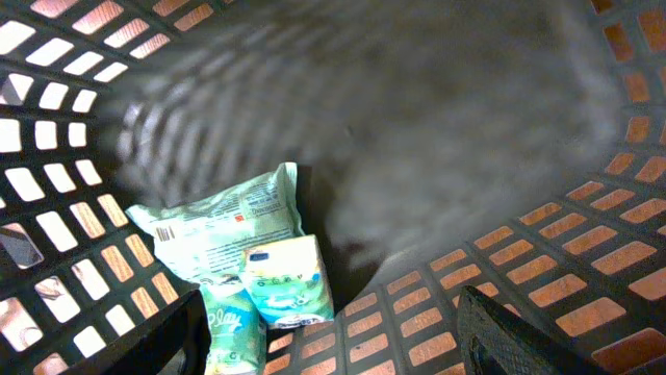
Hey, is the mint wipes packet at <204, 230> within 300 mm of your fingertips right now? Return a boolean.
True
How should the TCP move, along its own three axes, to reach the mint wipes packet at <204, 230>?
Left 90 mm / down 58 mm / forward 127 mm
